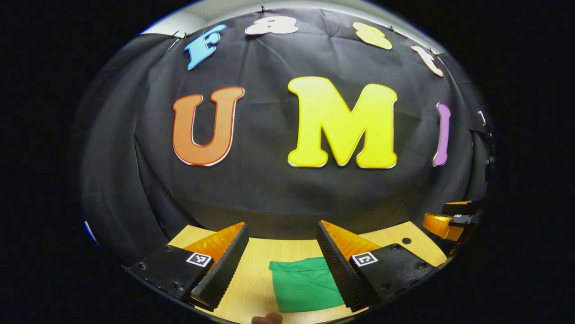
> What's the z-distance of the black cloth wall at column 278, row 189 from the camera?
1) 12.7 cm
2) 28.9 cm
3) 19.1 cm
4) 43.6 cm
4
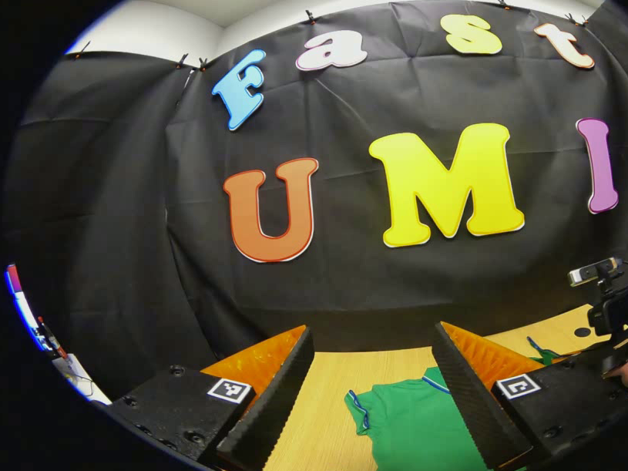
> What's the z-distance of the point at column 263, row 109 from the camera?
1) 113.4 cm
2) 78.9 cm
2
